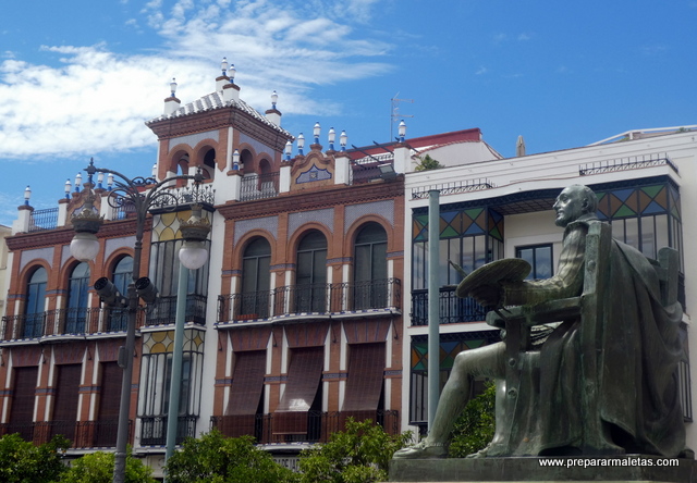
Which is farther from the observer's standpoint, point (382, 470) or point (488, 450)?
point (382, 470)

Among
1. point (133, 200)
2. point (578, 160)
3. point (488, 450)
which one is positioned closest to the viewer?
point (488, 450)

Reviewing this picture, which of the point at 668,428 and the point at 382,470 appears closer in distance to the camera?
the point at 668,428

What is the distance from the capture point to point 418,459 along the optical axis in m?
9.27

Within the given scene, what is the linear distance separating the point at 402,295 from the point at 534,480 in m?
21.2

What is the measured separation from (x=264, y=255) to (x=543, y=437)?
25.1m

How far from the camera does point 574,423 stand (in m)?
8.82

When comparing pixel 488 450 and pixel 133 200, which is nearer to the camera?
pixel 488 450

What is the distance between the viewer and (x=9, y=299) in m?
38.3

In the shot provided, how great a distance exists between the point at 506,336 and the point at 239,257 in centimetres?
2480

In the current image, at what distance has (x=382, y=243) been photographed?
31.1 metres

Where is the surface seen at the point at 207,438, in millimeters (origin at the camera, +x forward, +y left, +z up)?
(24969, 3423, -4798)

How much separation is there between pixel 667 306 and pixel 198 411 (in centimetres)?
2473

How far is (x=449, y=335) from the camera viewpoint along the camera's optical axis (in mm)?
27844

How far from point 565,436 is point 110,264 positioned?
29510 mm

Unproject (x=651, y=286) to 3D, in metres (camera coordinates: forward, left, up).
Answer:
(9.27, -2.73, -0.41)

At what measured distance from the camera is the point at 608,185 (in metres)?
26.5

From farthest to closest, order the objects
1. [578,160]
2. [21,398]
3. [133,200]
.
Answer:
[21,398]
[578,160]
[133,200]

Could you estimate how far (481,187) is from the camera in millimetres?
29062

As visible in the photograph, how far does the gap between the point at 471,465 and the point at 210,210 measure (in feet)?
86.4

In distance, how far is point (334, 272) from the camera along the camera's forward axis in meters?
31.3

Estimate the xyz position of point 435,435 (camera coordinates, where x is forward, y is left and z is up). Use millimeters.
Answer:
(9469, -797, -1789)

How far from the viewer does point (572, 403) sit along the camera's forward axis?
29.1 ft
